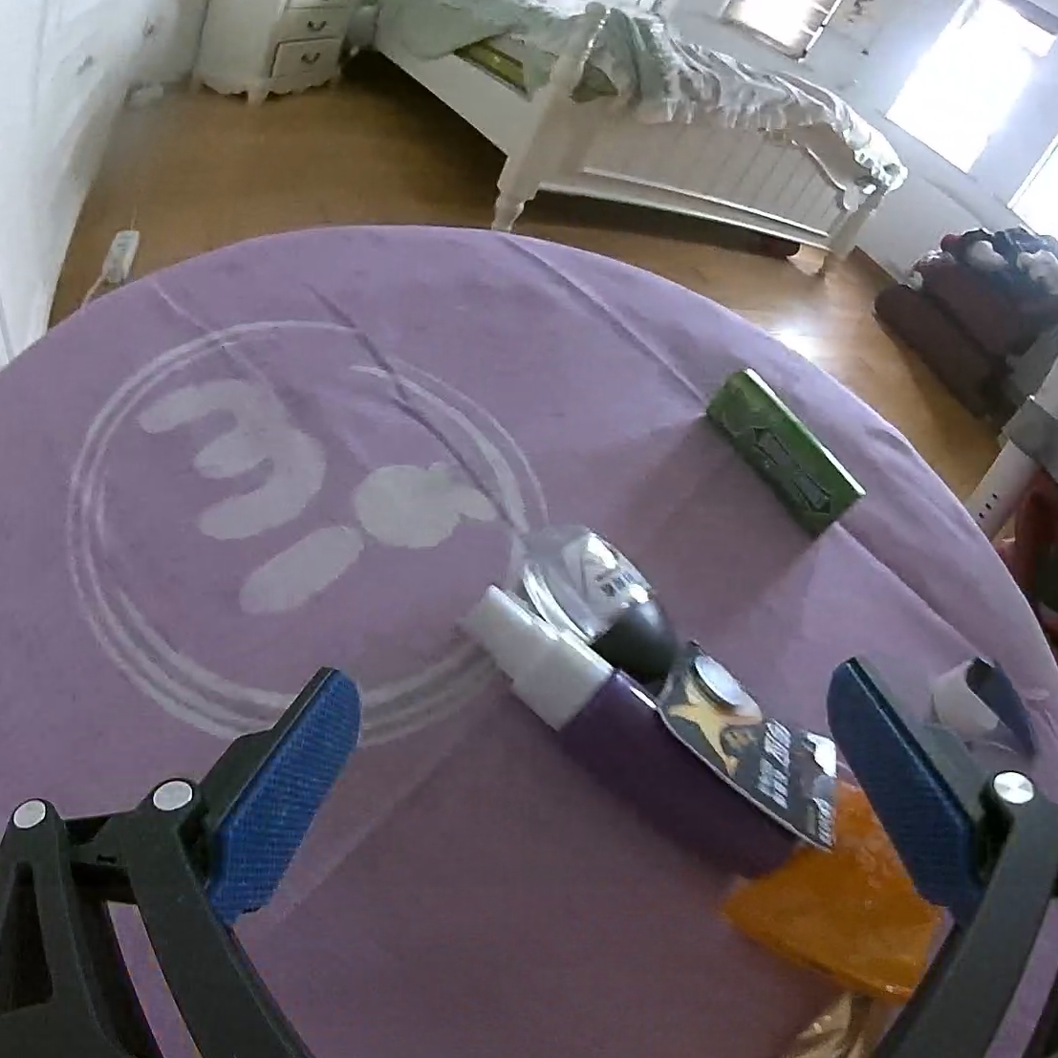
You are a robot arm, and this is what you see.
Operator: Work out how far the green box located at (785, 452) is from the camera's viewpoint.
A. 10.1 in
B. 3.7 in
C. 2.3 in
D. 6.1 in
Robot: A
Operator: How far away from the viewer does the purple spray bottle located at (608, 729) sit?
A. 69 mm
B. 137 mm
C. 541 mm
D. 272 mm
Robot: B
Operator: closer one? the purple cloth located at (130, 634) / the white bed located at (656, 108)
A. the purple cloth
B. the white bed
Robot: A
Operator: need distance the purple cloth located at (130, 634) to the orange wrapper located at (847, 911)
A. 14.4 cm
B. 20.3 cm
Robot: B
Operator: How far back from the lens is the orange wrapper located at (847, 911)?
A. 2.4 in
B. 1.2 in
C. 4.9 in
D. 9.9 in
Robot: C
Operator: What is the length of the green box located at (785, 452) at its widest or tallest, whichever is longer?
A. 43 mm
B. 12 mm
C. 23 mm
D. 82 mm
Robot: D
